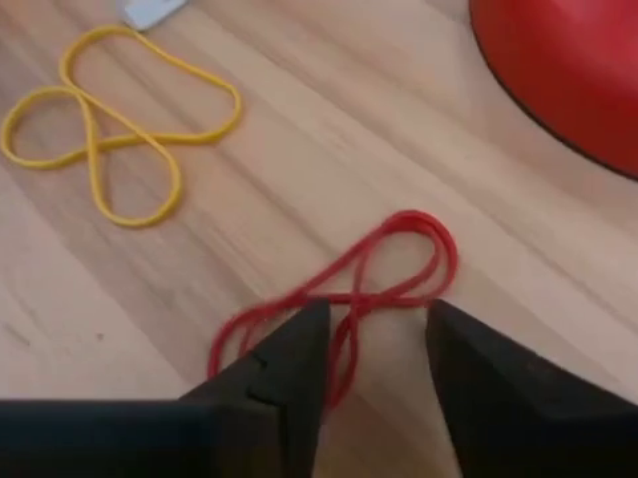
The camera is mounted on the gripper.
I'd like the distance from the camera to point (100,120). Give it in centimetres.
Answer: 14.3
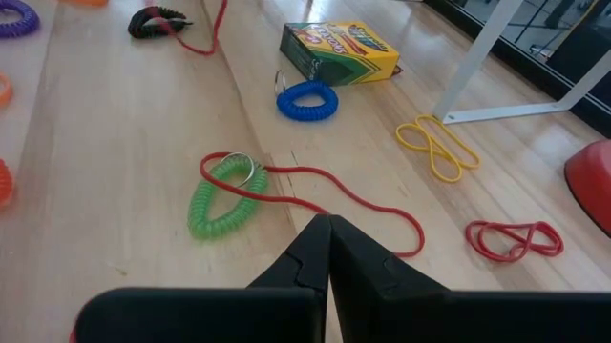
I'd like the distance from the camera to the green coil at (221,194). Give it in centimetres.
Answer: 18.7
